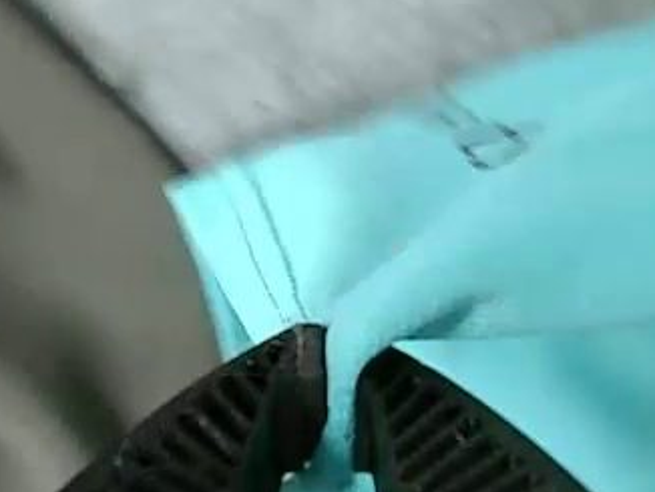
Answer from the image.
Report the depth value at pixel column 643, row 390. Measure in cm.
Approximately 18.7cm
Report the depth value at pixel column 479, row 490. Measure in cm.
Approximately 9.7cm
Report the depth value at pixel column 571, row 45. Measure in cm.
Approximately 21.9cm
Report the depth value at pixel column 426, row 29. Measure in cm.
Approximately 22.4cm
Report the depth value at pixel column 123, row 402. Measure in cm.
Approximately 23.8cm
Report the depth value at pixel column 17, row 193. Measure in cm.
Approximately 23.9cm
